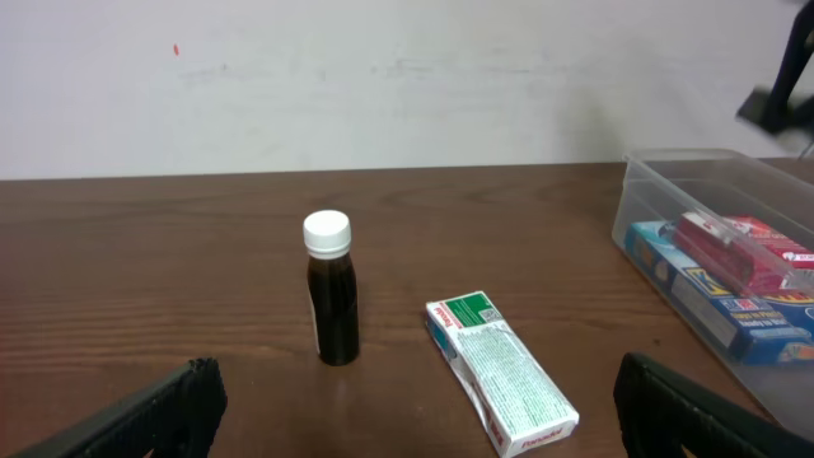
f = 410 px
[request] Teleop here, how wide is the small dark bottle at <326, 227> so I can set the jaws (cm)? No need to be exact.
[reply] My estimate is 3 centimeters.
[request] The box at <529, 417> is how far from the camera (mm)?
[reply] About 241 millimeters.
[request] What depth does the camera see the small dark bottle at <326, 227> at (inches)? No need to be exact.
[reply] It's roughly 10 inches from the lens.
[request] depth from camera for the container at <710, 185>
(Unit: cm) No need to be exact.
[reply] It's about 43 centimeters away.
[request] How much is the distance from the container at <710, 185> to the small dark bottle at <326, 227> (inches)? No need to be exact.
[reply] Around 16 inches.
